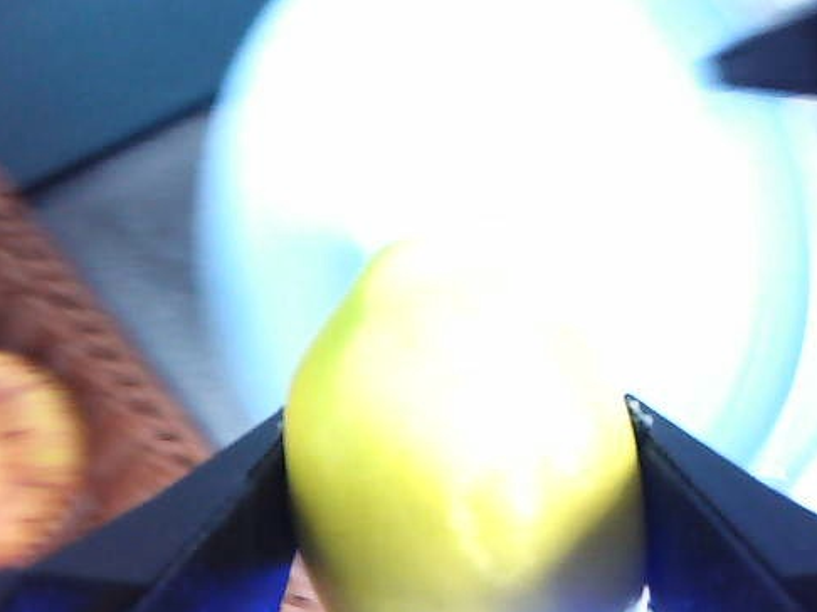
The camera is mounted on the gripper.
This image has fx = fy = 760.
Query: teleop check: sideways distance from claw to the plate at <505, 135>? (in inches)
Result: right: 0.5
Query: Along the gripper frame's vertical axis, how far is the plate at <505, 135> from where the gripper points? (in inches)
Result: up: 1.1
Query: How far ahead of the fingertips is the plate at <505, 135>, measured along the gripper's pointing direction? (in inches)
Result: 4.5
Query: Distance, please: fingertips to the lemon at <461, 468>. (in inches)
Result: 1.7
